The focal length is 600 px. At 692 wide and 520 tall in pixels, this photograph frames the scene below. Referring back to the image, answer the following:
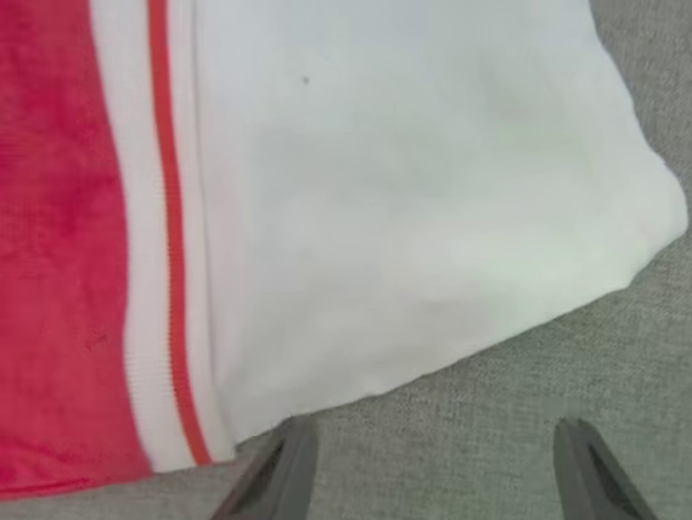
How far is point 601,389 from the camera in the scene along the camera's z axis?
0.136 meters

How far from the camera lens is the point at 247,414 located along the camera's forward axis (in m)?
0.132

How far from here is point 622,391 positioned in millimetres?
135

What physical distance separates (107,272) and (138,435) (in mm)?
35

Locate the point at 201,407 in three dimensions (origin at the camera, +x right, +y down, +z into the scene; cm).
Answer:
(-3.0, 3.1, 12.8)

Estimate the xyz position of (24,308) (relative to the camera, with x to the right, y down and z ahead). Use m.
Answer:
(-0.067, 0.011, 0.136)

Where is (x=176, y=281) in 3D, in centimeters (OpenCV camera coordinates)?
(-3.4, 0.5, 12.9)

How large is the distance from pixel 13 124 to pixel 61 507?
82 millimetres

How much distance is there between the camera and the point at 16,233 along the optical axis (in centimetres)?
13.7

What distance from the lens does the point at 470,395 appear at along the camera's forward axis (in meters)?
0.136

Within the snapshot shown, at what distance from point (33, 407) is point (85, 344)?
0.018m

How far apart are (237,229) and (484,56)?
64 mm

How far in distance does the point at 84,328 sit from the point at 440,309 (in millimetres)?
75

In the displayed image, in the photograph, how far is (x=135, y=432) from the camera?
0.130 metres

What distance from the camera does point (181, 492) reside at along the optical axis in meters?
0.137

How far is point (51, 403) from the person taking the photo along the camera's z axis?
13.3 cm

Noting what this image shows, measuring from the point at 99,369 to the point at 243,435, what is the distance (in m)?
0.033

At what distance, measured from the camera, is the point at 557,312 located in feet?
0.433
